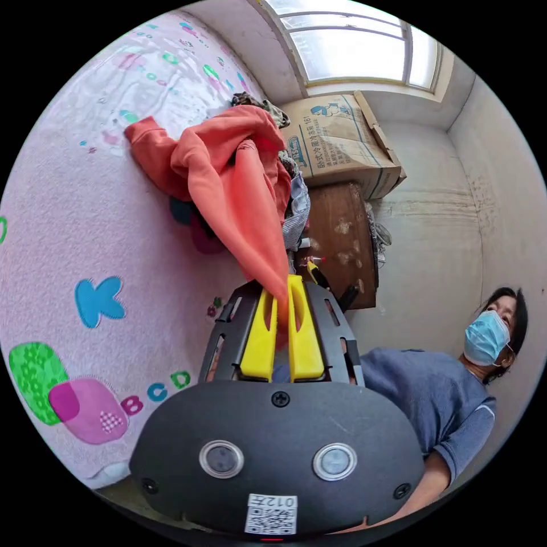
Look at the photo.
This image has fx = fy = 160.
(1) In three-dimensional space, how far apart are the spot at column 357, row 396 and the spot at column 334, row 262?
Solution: Roughly 1.34 m in a straight line.
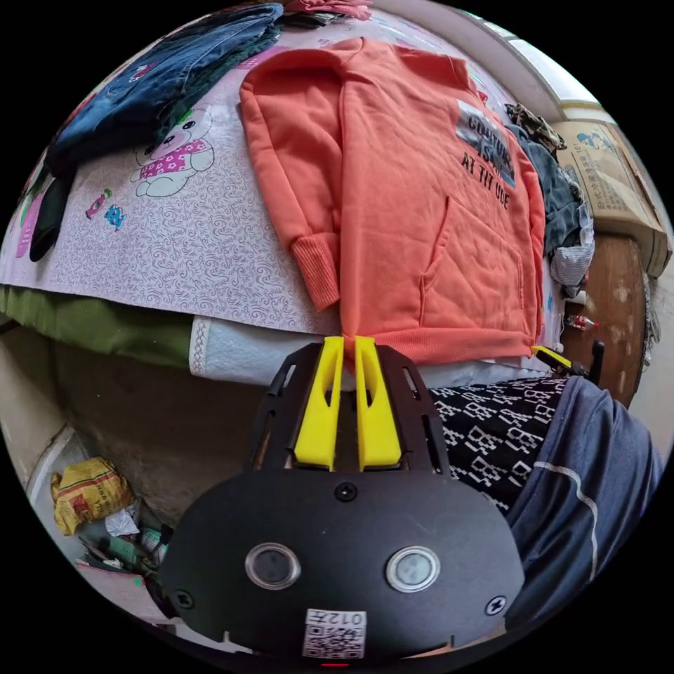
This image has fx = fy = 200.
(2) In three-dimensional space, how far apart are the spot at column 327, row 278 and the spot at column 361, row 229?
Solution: Roughly 0.06 m in a straight line.
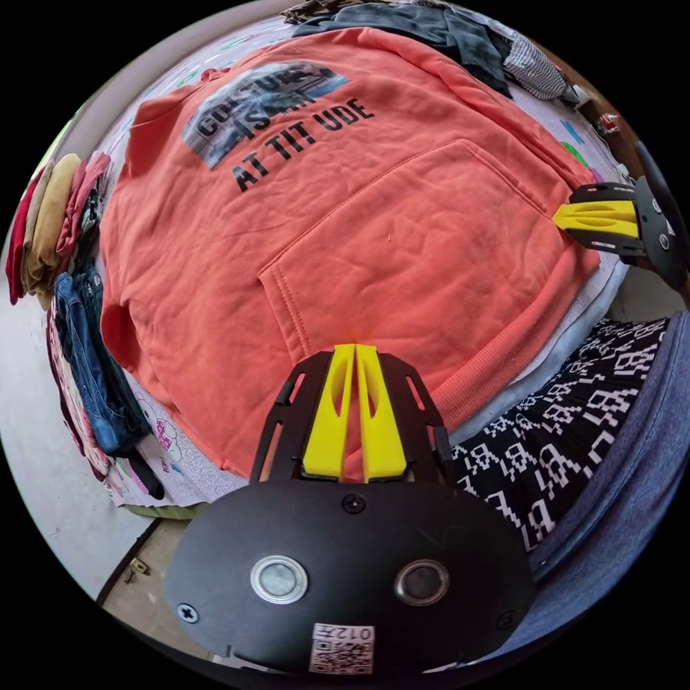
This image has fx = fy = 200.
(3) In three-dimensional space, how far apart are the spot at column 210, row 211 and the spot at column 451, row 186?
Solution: Roughly 0.28 m in a straight line.
